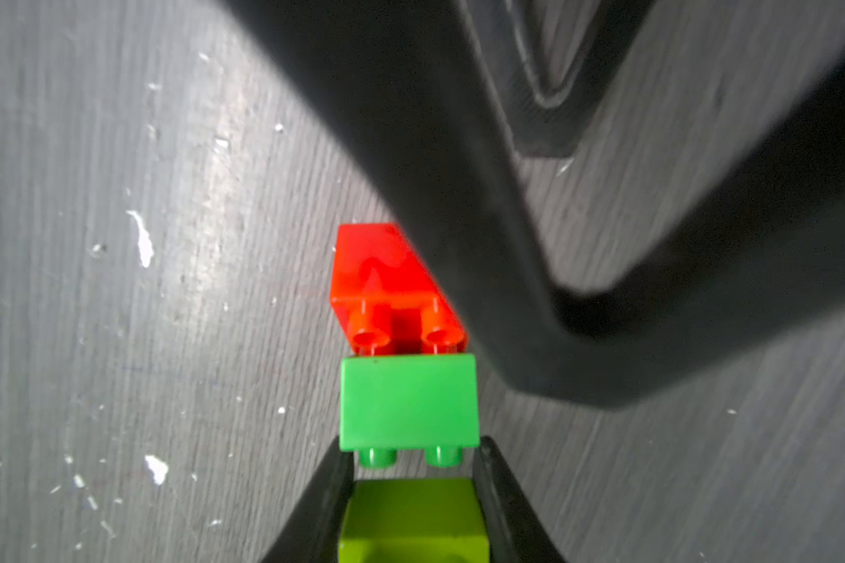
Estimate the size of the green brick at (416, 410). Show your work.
Actual size: about 3.1 cm
Endpoints: (340, 413), (477, 409)
Size in the image = sqrt((477 - 340)^2 + (413 - 409)^2) = 137 px
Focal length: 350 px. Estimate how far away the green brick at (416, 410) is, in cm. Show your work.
Distance from the camera = focal length * actual size / size in the image = 350 * 3.1 / 137 = 7.9 cm
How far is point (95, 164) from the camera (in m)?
0.10
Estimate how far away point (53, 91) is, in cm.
9.8
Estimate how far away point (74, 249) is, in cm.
10.7
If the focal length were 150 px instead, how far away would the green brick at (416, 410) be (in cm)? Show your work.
Distance from the camera = focal length * actual size / size in the image = 150 * 3.1 / 137 = 3.4 cm
